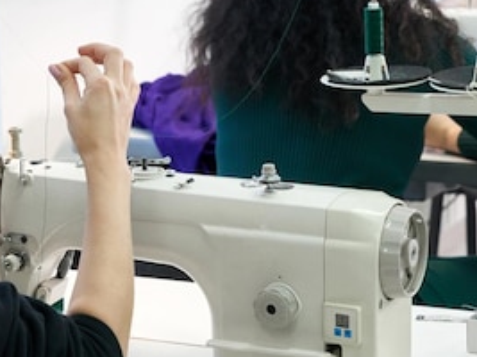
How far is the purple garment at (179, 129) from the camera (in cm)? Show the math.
Edge pixels: (177, 74), (178, 171)
Actual size ≈ 19.7 cm
Apparent size = √((178 − 177)² + (171 − 74)²) = 97 px
Focal length ≈ 1470 px
Depth = focal length × actual size / apparent size = 1470 × 19.7 / 97 = 298.5 cm
